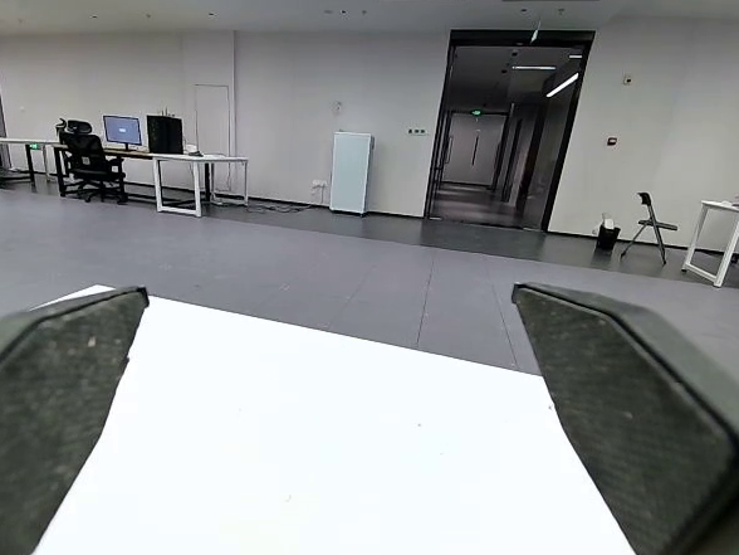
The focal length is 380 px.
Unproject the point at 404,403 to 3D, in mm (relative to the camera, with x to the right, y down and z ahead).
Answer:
(33, 123, 372)

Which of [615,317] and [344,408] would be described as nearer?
[615,317]

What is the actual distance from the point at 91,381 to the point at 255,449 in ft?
0.838

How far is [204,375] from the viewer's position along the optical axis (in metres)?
0.383

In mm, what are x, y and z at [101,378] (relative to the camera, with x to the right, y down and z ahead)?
(-57, 22, 79)

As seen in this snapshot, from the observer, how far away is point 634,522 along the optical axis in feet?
0.214

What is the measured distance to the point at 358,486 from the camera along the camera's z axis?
0.911ft

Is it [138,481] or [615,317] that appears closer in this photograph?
[615,317]

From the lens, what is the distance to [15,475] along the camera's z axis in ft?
0.194

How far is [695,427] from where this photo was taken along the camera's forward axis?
5.6 centimetres

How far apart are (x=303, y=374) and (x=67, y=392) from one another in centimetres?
34.2

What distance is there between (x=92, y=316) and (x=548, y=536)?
302mm

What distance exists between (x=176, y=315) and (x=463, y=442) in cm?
39.2

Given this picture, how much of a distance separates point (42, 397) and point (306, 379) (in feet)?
1.116

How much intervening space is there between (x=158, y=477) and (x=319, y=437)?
0.122m

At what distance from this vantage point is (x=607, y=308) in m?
0.071

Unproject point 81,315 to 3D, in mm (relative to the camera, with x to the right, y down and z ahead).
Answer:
(-57, 8, 73)

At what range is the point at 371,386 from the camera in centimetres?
39.1

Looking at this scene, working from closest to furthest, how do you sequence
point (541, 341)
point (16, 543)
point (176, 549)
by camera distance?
point (16, 543) → point (541, 341) → point (176, 549)

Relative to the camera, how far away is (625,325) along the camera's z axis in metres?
0.067

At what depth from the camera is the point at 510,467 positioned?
1.020 feet

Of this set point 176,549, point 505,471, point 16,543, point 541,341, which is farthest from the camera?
point 505,471

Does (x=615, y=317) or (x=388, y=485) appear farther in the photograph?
(x=388, y=485)
